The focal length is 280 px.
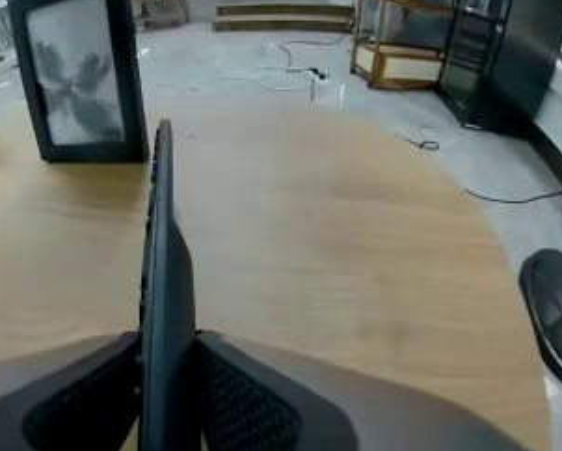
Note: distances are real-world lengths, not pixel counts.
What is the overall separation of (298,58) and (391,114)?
2.768ft

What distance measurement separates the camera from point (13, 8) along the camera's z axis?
11.3 cm

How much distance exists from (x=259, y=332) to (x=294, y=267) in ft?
0.132

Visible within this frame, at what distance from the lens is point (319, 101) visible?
52.22 inches

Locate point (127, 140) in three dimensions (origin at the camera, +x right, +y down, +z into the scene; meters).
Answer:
(-0.117, -0.067, 0.190)

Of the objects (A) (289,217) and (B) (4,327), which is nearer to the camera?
(B) (4,327)

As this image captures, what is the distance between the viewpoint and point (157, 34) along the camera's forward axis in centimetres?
233.6

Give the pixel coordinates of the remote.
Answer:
(164, 267)

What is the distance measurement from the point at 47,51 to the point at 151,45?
100.81 inches

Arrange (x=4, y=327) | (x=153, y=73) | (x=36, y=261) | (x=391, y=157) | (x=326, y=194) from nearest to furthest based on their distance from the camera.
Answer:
(x=4, y=327), (x=36, y=261), (x=326, y=194), (x=391, y=157), (x=153, y=73)

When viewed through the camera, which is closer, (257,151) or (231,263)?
(231,263)

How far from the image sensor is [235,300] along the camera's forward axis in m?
0.147

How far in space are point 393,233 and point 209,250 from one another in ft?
0.381

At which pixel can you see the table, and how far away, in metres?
(374,232), 0.187 metres

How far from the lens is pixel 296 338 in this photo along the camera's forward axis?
148 mm

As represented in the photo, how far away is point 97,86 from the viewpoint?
0.159 m

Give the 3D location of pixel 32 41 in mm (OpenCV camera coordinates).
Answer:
(-180, -145, 129)

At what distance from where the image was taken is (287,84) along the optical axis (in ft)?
4.729

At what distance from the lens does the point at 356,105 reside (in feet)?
4.369
